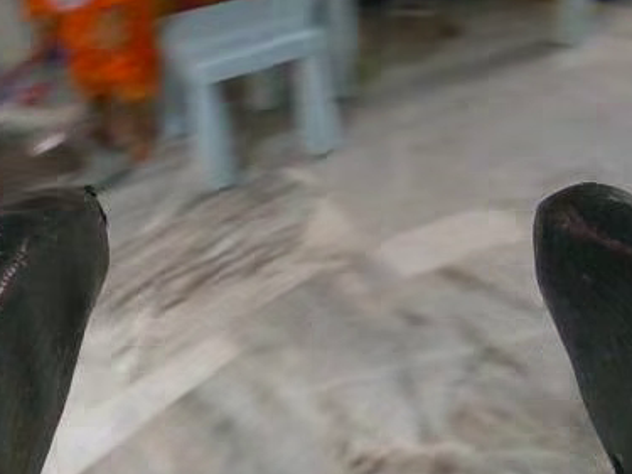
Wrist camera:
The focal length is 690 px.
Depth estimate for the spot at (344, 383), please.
about 1023mm

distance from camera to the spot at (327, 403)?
about 1001mm

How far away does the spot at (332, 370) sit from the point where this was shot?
about 1041mm

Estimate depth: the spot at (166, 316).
about 1134mm

